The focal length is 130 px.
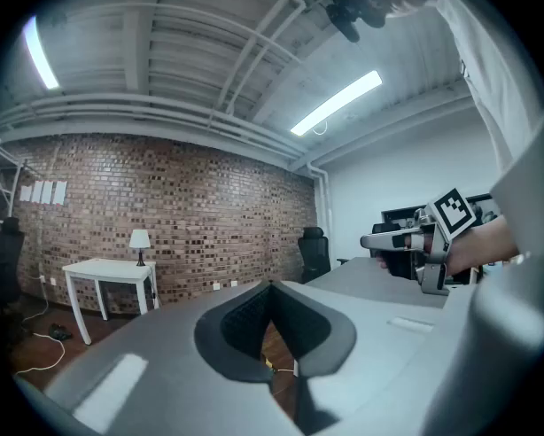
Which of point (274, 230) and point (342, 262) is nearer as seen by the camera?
point (342, 262)

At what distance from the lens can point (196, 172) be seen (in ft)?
5.298

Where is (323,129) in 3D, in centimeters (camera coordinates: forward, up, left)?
(215.5, 166.3, -98.7)

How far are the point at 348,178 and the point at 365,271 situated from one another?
6.668 ft

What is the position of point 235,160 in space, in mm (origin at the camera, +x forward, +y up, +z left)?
(1981, 913, 584)

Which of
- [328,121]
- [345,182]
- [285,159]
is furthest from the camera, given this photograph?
[285,159]

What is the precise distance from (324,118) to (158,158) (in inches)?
84.66

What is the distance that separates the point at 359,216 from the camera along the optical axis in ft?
7.257

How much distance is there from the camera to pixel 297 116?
6.177 feet

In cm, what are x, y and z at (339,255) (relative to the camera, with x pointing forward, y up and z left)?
(245.6, -75.4, -135.0)

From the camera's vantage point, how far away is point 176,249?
1393mm

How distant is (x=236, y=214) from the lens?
75.21 inches

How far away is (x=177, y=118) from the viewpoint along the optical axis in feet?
4.162

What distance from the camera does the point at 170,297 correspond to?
1.251 m

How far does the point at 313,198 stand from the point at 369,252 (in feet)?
5.366

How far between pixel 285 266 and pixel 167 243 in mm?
1890

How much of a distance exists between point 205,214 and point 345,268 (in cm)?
172.1

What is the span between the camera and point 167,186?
138.8 cm

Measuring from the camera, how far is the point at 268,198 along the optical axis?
7.511 ft

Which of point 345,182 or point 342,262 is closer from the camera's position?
point 342,262

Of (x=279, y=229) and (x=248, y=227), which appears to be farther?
(x=279, y=229)

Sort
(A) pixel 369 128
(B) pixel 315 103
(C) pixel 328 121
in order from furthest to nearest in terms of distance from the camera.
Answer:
(C) pixel 328 121
(B) pixel 315 103
(A) pixel 369 128

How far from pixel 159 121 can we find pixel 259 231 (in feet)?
7.370
